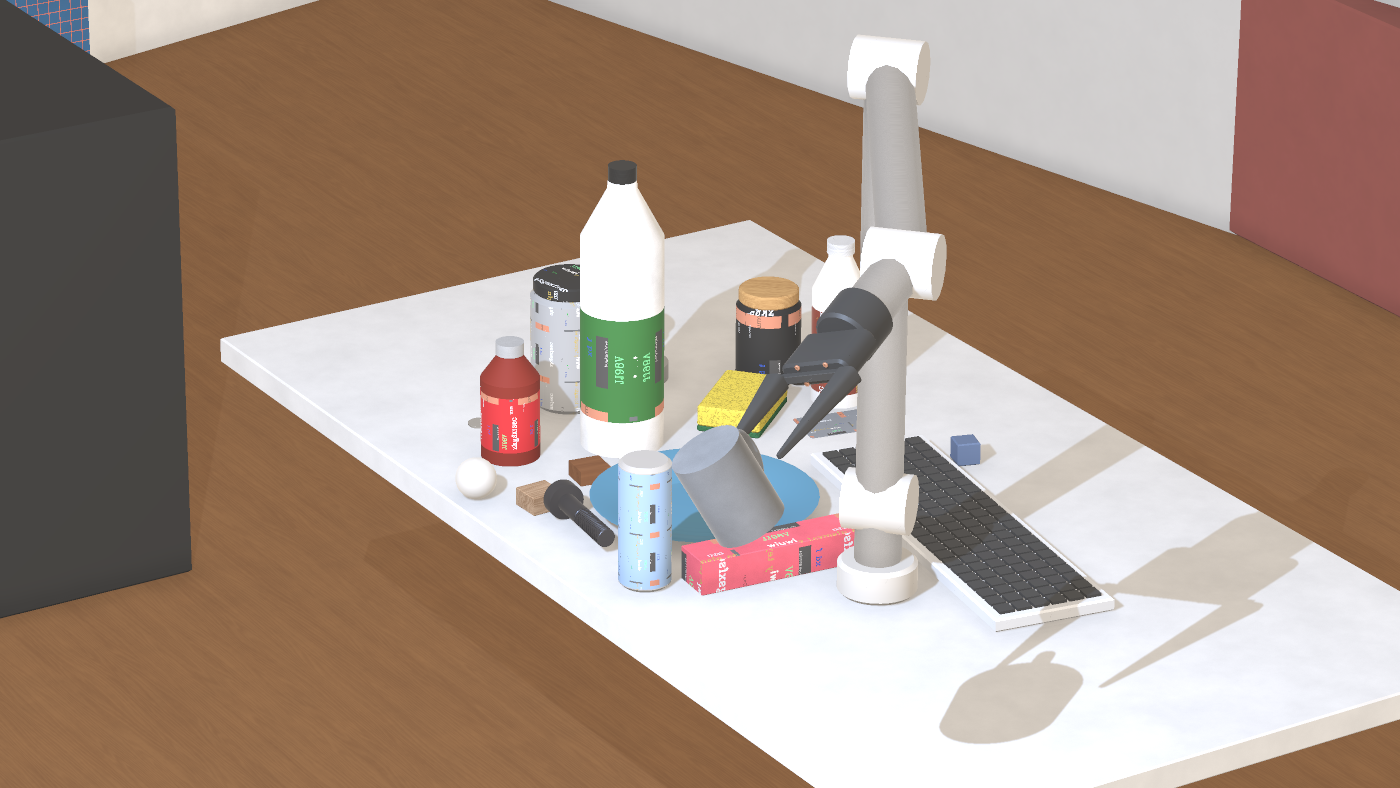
The depth of the block @ (587, 469) is 523 centimetres.
The sponge @ (734, 402) lies at roughly 536 centimetres from the camera.
The Euclidean distance from the block @ (587, 469) to the ball @ (476, 478) measures 13 centimetres.
The estimated depth of the ball @ (476, 478) from the camera is 517 centimetres.
From the camera's viewpoint, the closer of the point at (736, 734) and the point at (584, 421) is the point at (584, 421).
